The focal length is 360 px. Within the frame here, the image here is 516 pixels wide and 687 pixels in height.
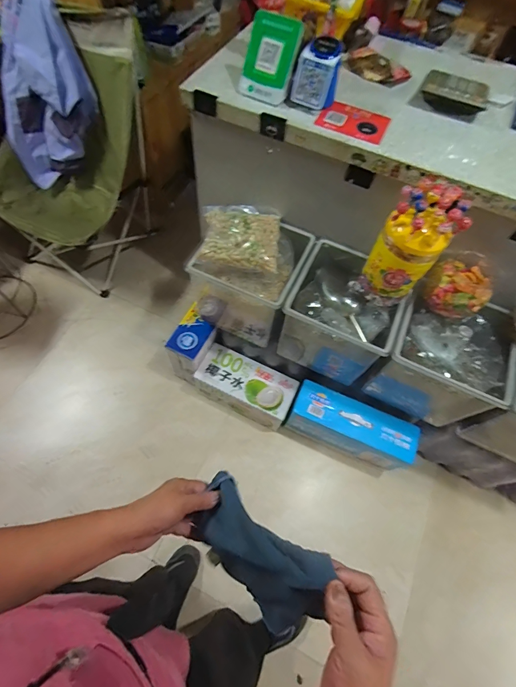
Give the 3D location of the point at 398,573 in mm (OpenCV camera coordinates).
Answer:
(480, 791, 1276)

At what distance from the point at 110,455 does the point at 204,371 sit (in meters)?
0.500

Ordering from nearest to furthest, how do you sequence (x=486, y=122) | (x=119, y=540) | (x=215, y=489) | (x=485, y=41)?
(x=119, y=540)
(x=215, y=489)
(x=486, y=122)
(x=485, y=41)

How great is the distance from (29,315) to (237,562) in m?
1.664

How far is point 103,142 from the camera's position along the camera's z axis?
57.69 inches

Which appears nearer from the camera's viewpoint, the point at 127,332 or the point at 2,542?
the point at 2,542

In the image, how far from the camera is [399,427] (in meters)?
1.249

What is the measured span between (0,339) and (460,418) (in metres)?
1.903

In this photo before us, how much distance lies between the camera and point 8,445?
4.619 ft

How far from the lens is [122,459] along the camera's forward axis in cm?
138.9

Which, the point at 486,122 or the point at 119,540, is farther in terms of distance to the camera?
the point at 486,122

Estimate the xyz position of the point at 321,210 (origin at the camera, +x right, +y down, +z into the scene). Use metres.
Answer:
(0.181, -0.382, 1.015)

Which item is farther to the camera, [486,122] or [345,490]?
[345,490]

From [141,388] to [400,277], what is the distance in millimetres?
1122

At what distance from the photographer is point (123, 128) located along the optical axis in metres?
1.309

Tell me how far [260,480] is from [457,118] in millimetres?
1293

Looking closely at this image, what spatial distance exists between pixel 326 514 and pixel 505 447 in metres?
0.636

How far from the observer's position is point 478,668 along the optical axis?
1.189 meters

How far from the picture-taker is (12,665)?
0.209 m

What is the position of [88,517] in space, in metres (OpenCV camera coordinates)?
(-0.189, 0.193, 0.397)

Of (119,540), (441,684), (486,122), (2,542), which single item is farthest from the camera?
(441,684)

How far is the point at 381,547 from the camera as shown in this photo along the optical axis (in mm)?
1312

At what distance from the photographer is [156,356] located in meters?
1.617
